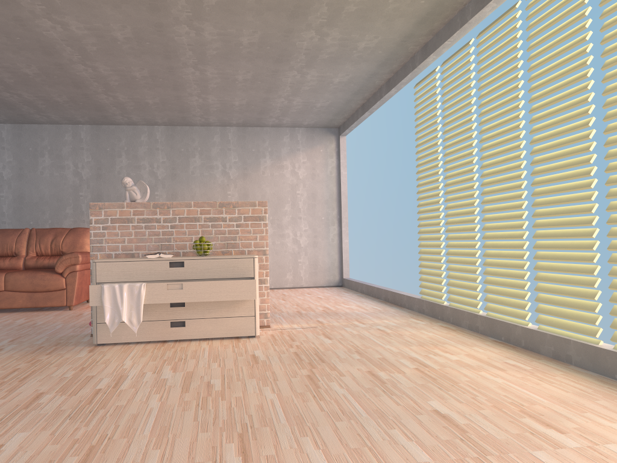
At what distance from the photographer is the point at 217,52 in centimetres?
492

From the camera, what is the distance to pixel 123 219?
4267 millimetres

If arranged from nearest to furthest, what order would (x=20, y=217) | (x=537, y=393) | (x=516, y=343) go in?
(x=537, y=393)
(x=516, y=343)
(x=20, y=217)

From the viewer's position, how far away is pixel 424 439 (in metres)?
1.88

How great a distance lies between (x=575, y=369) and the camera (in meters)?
2.82

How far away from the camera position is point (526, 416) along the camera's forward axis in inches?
82.6

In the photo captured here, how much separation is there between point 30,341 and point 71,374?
135cm

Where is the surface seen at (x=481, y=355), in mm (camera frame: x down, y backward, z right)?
(743, -3207, 1036)

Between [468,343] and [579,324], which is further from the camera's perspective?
[468,343]

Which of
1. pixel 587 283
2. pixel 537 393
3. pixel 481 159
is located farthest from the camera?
pixel 481 159

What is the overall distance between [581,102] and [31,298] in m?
5.65

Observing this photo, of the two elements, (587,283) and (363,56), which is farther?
(363,56)

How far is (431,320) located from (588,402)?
2.39m

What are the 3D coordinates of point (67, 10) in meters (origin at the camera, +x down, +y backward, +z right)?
(-1.65, -3.98, -1.80)

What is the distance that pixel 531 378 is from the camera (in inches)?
105

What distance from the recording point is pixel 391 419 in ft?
6.87

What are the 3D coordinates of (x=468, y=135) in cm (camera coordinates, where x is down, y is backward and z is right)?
(-75, -415, 124)

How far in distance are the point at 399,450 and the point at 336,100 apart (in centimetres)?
547

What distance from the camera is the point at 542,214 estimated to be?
3195 millimetres

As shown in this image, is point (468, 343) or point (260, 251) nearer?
point (468, 343)

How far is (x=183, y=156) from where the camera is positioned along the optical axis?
794 centimetres

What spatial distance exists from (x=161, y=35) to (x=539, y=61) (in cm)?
298

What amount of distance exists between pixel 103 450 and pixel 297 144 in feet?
22.1
